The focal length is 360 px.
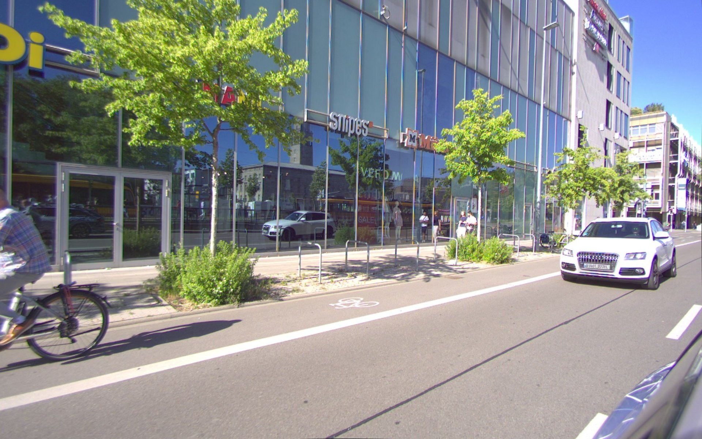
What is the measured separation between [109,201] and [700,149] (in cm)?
10781

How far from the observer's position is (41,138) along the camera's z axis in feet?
26.4

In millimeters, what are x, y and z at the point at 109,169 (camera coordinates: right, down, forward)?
(-5823, -1074, 8918)

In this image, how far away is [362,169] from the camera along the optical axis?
1767 cm

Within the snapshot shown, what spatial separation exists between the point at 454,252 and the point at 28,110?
42.2ft

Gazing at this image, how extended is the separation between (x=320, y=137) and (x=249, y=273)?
3304 mm

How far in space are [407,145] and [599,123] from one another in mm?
25928

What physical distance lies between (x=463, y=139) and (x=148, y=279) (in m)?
10.5

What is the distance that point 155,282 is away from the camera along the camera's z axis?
7.33m

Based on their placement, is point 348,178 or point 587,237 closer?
point 587,237

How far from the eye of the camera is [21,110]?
25.5ft

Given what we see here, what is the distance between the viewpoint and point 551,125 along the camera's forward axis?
2641 cm

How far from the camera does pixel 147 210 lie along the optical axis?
9477 millimetres

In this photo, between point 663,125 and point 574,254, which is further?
point 663,125

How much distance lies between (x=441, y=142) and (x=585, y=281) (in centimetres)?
711

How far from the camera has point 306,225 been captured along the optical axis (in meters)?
21.2

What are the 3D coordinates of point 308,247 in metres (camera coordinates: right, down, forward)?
(-1.65, 1.34, 15.68)

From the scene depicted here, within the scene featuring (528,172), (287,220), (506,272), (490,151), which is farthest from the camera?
(528,172)

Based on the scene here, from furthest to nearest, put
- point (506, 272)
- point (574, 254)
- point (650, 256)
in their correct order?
point (506, 272), point (574, 254), point (650, 256)

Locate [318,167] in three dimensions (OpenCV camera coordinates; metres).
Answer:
(-2.92, -4.81, 38.04)

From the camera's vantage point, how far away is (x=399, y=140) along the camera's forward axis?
1597 centimetres

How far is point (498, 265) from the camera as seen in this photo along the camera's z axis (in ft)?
39.6

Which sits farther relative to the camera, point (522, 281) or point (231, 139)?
point (231, 139)
